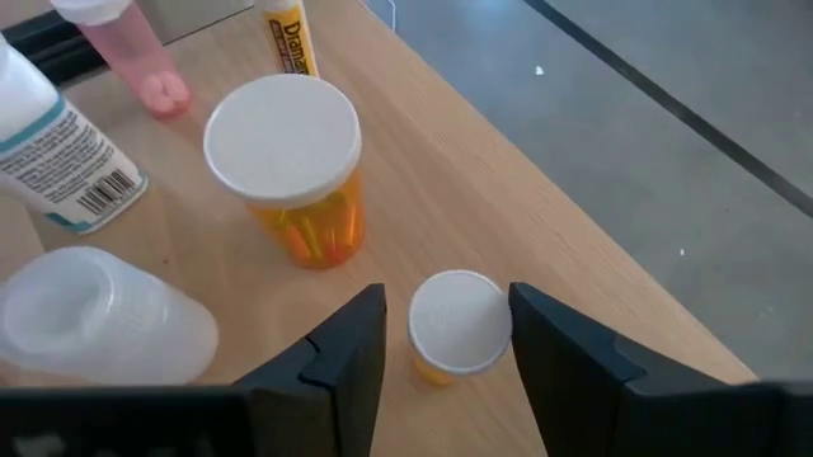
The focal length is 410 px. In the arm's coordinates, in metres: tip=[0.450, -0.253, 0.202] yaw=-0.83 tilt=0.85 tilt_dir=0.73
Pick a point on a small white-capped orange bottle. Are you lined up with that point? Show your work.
Small white-capped orange bottle: at (460, 329)
Where the gripper would land, going straight down: (453, 299)
Error right in the picture ≈ 0.001 m
Error up in the picture ≈ -0.009 m
Picture right, in the arm's axes = (cos(yaw), sin(yaw)) = (cos(-0.83), sin(-0.83)) = (0.675, -0.738)
Picture up, in the arm's axes = (-sin(yaw), cos(yaw)) = (0.738, 0.675)
Move = error right × picture right + error up × picture up = 0.001 × (0.675, -0.738) + (-0.009) × (0.738, 0.675) = (-0.006, -0.007) m
New position = tip + move = (0.450, -0.253) + (-0.006, -0.007) = (0.444, -0.260) m
Distance to move = √((-0.006)² + (-0.007)²) = 0.009 m
Lined up (within 0.02 m)? 0.009 < 0.02, so yes
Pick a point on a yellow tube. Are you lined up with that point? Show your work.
Yellow tube: at (290, 39)
Where the gripper would land, going straight down: (453, 299)
Error right in the picture ≈ -0.061 m
Error up in the picture ≈ 0.113 m
Picture right, in the arm's axes = (cos(yaw), sin(yaw)) = (cos(-0.83), sin(-0.83)) = (0.675, -0.738)
Picture up, in the arm's axes = (-sin(yaw), cos(yaw)) = (0.738, 0.675)
Move = error right × picture right + error up × picture up = -0.061 × (0.675, -0.738) + 0.113 × (0.738, 0.675) = (0.042, 0.121) m
New position = tip + move = (0.450, -0.253) + (0.042, 0.121) = (0.492, -0.132) m
Distance to move = √(0.042² + 0.121²) = 0.128 m
Lined up (within 0.02 m)? 0.128 ≥ 0.02, so no
